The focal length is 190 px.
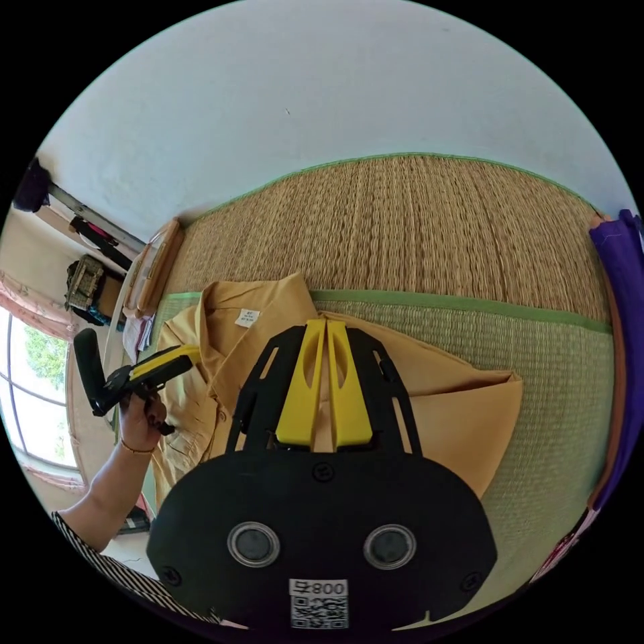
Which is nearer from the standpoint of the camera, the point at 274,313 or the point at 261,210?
the point at 274,313

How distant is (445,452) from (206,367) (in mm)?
301

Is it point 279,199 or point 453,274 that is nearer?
point 453,274

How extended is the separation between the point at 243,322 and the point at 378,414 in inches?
9.28

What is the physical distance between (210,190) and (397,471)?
62.1cm

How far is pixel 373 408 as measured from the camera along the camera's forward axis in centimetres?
6.8

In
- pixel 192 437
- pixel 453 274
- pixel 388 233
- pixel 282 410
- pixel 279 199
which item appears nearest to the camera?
pixel 282 410

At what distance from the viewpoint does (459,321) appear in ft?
0.508

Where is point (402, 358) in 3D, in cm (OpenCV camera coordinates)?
(7.1, 2.9, 16.2)

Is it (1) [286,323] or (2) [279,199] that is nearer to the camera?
(1) [286,323]

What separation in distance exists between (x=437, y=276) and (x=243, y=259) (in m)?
0.303

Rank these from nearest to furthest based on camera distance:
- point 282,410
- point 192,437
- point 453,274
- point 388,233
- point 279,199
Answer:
point 282,410, point 453,274, point 388,233, point 192,437, point 279,199

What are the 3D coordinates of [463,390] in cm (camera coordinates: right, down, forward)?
(11.9, 5.5, 13.1)

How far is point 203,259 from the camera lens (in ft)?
1.237

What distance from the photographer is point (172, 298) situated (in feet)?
1.328

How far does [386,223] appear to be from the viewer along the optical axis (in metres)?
0.210

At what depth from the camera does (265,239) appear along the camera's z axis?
295 mm

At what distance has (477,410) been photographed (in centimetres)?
12.0

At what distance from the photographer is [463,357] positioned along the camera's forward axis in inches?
5.77

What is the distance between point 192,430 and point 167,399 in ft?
0.386

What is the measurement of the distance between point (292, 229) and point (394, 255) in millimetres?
167

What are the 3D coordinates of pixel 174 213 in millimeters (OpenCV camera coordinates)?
(-524, -394, 461)

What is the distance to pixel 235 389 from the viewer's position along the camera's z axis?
21.1cm
